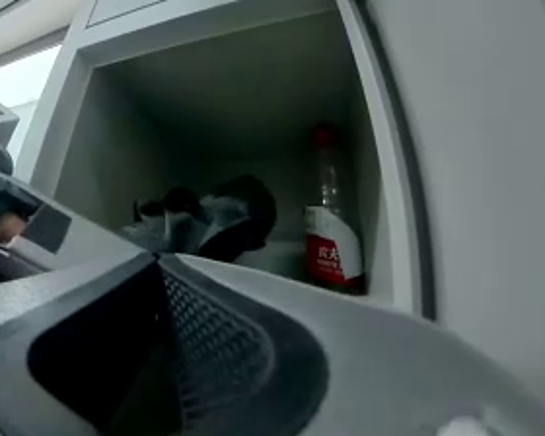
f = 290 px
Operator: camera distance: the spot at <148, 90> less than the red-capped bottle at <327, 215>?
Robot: Yes.
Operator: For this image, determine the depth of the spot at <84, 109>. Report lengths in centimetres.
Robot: Somewhere near 22.5 centimetres.
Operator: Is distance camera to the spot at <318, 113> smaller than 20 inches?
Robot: Yes.
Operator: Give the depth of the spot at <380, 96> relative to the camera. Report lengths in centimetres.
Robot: Around 14.8 centimetres.
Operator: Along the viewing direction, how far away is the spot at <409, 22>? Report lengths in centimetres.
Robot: 12.9 centimetres, roughly.
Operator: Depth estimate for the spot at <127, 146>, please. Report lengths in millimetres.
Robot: It's 314 millimetres away.
